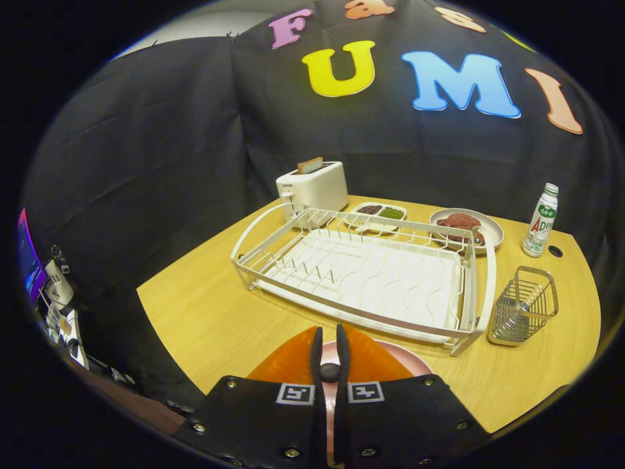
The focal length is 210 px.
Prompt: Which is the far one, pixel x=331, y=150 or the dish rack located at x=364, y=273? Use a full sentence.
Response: Out of pixel x=331, y=150 and the dish rack located at x=364, y=273, the one further from the camera is pixel x=331, y=150.

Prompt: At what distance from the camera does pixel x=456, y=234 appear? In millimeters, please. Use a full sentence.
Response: Pixel x=456, y=234 sits 349 mm from the camera.

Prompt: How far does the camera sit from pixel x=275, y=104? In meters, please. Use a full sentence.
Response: The range from the camera to pixel x=275, y=104 is 0.758 m.

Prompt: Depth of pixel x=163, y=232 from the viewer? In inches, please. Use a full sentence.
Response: The z-distance from the camera to pixel x=163, y=232 is 28.8 in.

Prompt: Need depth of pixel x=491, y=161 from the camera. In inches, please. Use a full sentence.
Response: Pixel x=491, y=161 has a depth from the camera of 17.1 in.

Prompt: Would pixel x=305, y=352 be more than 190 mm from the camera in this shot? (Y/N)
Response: N

